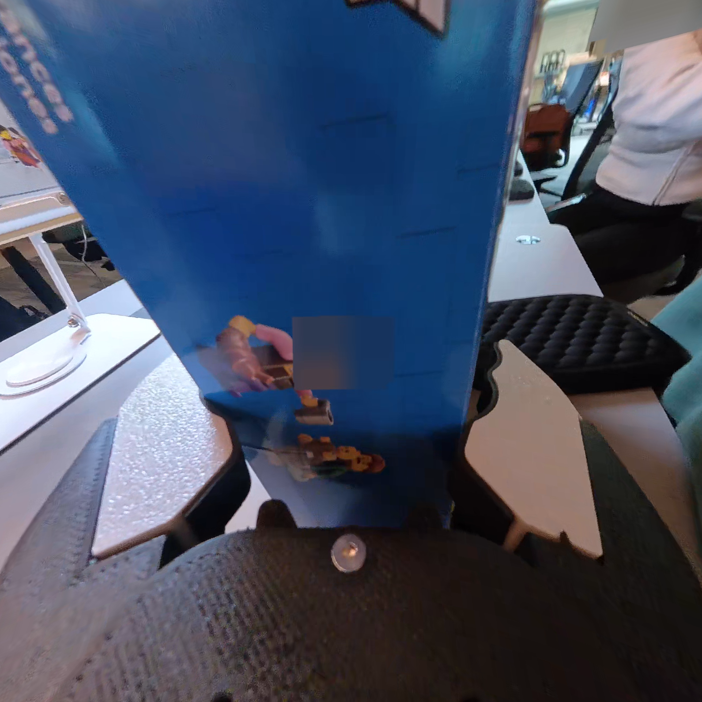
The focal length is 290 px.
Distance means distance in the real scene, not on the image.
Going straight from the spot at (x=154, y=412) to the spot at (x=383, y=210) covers 8.0 cm.
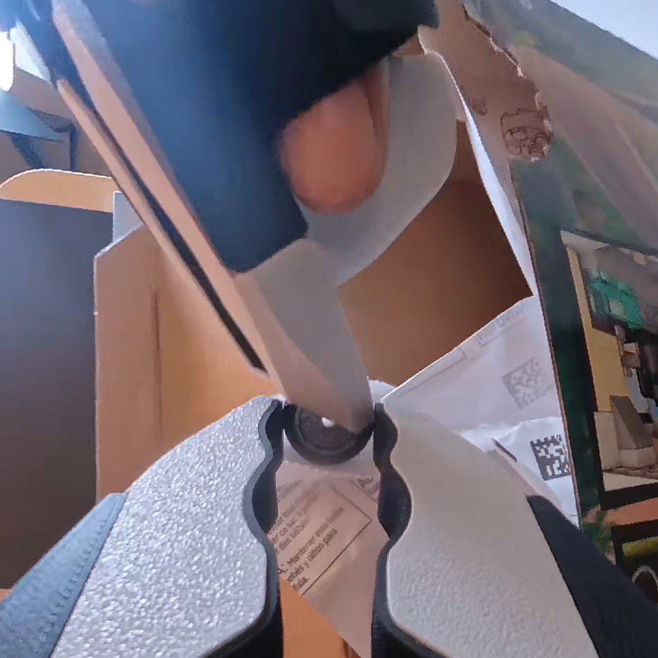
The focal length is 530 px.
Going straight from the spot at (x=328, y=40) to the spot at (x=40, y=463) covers 39.5 cm.
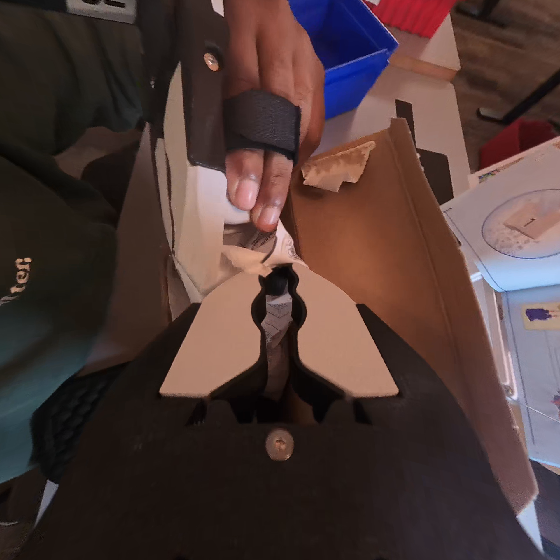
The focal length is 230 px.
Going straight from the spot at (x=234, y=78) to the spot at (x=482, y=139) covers 253.0 cm.
